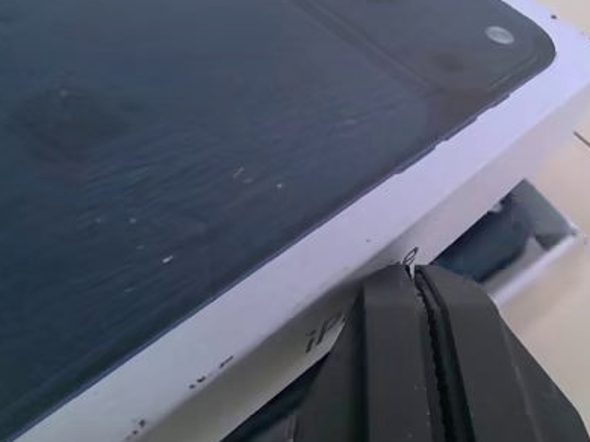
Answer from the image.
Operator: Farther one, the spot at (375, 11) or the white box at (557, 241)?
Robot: The white box at (557, 241) sits farther back.
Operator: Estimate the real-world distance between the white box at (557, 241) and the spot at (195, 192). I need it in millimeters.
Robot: About 137 millimeters.
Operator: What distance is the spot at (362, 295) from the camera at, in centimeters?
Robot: About 8.3 centimeters from the camera.
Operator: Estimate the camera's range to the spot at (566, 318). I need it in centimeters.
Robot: The spot at (566, 318) sits about 17.4 centimeters away.
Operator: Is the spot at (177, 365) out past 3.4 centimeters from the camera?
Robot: Yes
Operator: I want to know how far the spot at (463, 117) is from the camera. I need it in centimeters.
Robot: 11.3 centimeters, roughly.
